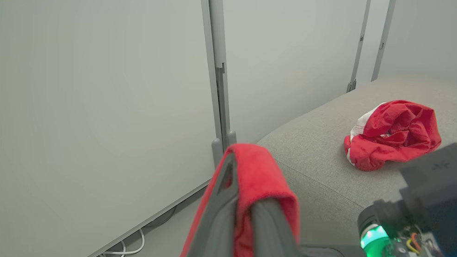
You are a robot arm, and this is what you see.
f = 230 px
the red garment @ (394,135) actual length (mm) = 194
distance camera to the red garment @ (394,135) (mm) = 447
